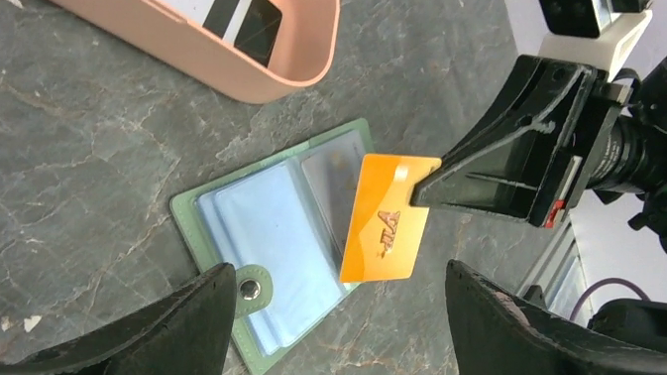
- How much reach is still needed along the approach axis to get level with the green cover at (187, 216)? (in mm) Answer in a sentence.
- Counting only the direction the gripper points, the green cover at (187, 216) is ahead of the jaw tips by 56 millimetres.
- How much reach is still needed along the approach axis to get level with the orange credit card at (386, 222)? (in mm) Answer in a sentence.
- Counting only the direction the gripper points, the orange credit card at (386, 222) is ahead of the jaw tips by 84 millimetres.
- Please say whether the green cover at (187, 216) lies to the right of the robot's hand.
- no
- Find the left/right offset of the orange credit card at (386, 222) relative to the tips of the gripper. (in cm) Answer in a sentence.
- The left-right offset of the orange credit card at (386, 222) with respect to the end effector is 2.8 centimetres right.
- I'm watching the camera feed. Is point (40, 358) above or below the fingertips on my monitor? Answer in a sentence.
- In the photo, point (40, 358) is below the fingertips.
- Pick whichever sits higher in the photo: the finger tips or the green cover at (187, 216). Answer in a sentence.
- The green cover at (187, 216) is higher in the photo.
